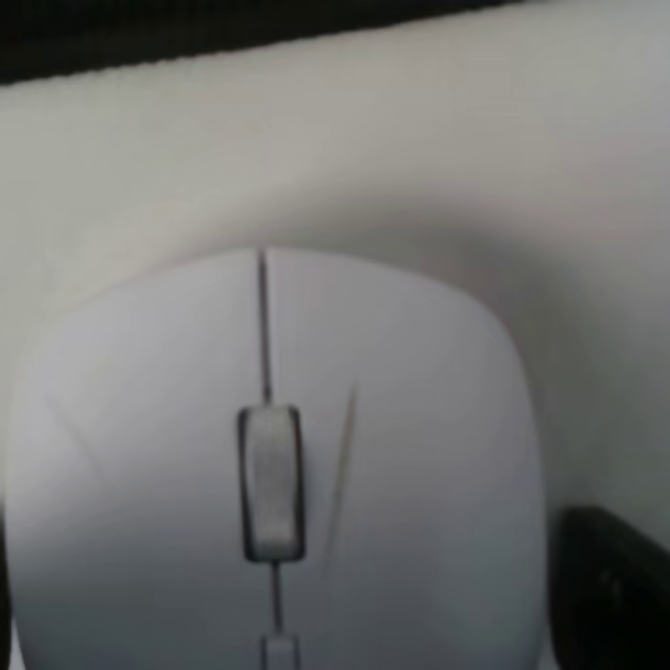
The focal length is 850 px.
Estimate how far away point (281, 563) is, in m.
0.09
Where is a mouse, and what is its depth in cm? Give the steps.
Position in the image: (275, 459)
Opposite edges: (9, 459), (539, 459)
Size in pixels = 539 − 9 = 530 px
Real size ≈ 5.9 cm
Depth = focal length × real size / size in pixels = 850 × 5.9 / 530 = 9.5 cm
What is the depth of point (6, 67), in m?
0.09
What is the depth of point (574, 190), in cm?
10.1
